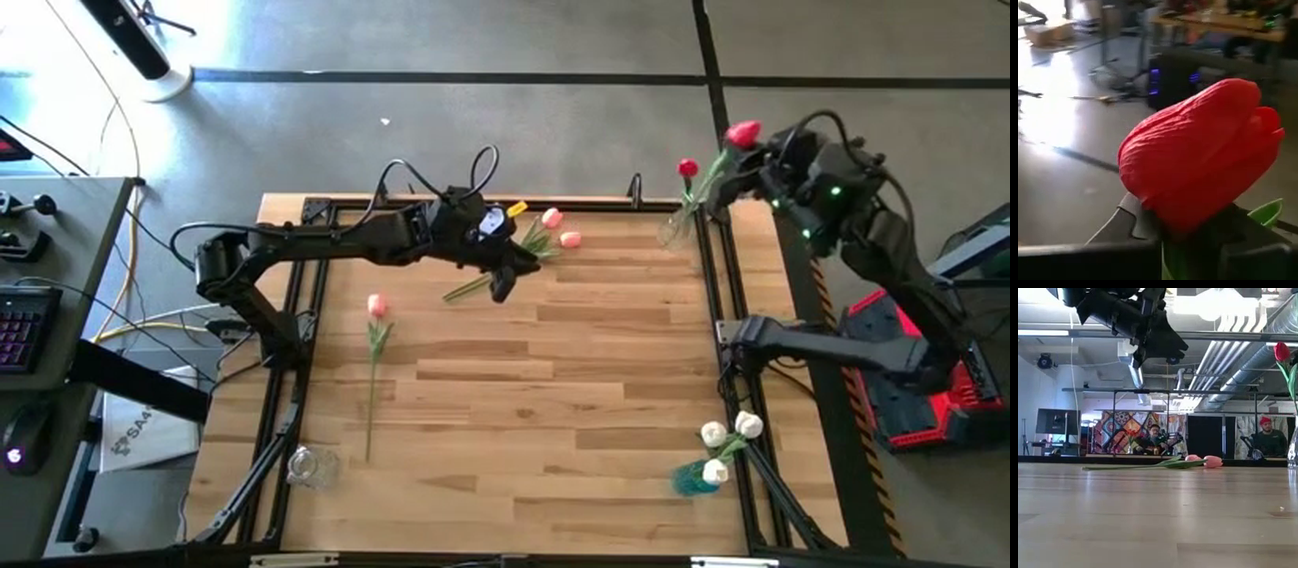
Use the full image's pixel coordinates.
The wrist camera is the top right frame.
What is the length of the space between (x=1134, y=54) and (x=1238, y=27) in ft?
6.768

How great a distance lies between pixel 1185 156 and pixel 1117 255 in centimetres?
5.3

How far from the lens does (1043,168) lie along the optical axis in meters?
2.195

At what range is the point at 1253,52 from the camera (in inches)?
121.96

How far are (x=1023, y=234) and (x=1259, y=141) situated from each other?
6.066 ft

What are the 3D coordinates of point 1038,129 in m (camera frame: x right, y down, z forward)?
(-1.053, -0.091, 2.652)

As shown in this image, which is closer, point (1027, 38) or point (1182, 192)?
point (1182, 192)

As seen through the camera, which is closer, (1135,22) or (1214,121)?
(1214,121)

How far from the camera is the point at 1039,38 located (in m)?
4.690

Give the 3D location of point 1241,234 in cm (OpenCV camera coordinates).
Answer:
(1.7, 1.9, 6.4)

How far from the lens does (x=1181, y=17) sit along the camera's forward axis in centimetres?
303.7

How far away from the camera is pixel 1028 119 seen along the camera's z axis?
9.194 ft

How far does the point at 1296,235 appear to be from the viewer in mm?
1832

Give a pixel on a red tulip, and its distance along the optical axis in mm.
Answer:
[1203,154], 85 mm

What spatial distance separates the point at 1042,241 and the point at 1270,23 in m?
2.544

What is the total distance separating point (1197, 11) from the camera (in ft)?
10.491

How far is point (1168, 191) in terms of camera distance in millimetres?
83

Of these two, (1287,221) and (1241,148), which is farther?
(1287,221)
